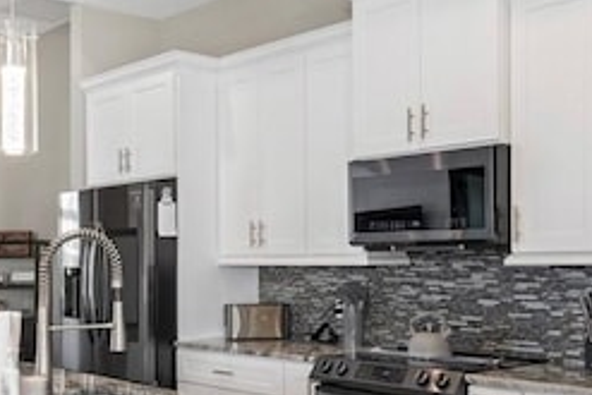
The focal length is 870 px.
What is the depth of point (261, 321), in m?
4.89
